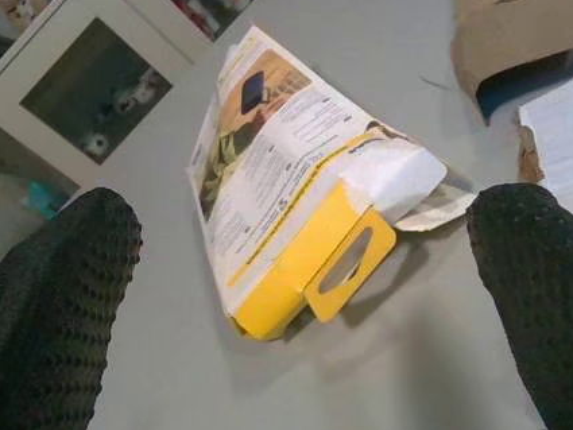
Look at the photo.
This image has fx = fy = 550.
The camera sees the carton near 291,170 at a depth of 23.5 centimeters.
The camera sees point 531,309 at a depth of 8.2 centimeters.
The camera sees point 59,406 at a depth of 7.0 centimeters.
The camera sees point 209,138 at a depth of 32.6 centimeters.
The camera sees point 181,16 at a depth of 103.8 centimeters.
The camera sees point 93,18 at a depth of 99.1 centimeters.
